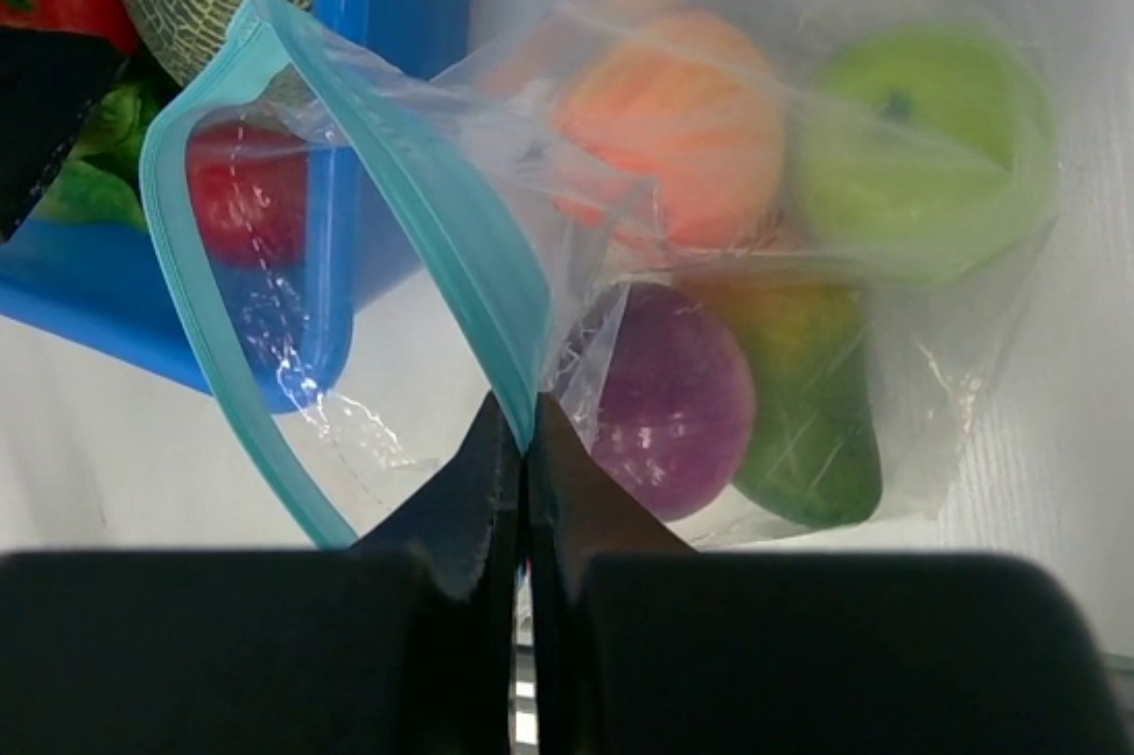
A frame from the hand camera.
If a gradient fades the image to black at its bottom edge, which of the purple fruit located at [678, 390] or the green apple located at [927, 162] would be dimmed more?
a) the purple fruit
b) the green apple
Answer:
a
In top-left-origin pixel coordinates, would checking whether the y of the green apple located at [927, 162] exceeds the y of the purple fruit located at [678, 390] return true?
a) no
b) yes
Answer:
a
Split the photo with one vertical cut so the green apple located at [927, 162] and the purple fruit located at [678, 390] land in different parts: is the purple fruit located at [678, 390] in the right or left part?
a) left
b) right
Answer:
a
